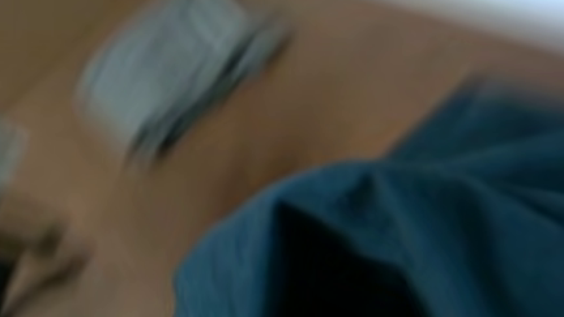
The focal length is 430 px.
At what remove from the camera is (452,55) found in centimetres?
54.6

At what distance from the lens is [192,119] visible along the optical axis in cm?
60.8

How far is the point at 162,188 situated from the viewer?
58.0 cm

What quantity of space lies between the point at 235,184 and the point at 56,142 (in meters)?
0.386

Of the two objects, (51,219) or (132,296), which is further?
(51,219)

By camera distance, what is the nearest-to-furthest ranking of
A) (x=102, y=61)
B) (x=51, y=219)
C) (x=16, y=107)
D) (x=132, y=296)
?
(x=132, y=296), (x=51, y=219), (x=102, y=61), (x=16, y=107)

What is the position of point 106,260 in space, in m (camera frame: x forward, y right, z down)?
(0.542, -0.237, 0.137)

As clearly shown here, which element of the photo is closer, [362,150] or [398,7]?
[362,150]

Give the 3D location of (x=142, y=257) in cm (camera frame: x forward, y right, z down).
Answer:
(52.6, -18.0, 12.8)

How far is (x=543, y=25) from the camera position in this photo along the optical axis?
50.4cm

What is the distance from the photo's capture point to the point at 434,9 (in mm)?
595

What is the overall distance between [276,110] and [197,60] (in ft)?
0.513

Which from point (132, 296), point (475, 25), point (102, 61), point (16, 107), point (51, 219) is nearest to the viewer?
point (132, 296)

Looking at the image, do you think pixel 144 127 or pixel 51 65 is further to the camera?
pixel 51 65

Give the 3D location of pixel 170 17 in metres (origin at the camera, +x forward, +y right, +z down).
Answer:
(0.732, -0.196, -0.245)

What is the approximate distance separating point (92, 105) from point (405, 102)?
1.567 ft

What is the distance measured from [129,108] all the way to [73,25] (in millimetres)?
347

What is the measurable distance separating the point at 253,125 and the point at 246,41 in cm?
14.0

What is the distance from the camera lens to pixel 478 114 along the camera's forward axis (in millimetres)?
472

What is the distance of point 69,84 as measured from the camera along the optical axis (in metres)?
0.804

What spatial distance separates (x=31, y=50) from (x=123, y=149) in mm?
353

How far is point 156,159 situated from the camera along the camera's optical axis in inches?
23.85

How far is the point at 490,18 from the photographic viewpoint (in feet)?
1.796
